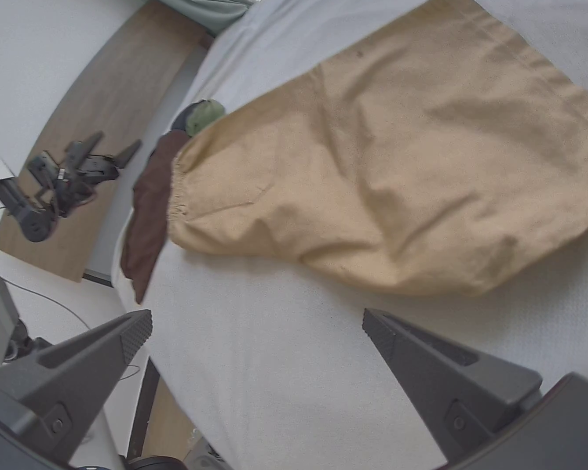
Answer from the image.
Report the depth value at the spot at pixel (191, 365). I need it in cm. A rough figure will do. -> 25 cm
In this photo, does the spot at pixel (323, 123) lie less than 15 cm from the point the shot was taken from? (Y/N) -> N
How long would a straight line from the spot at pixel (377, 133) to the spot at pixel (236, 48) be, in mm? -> 709 mm
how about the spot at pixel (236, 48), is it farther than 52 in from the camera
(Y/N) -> N
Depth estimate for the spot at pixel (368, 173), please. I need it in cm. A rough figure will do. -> 17 cm
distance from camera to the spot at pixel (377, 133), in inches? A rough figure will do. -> 7 in
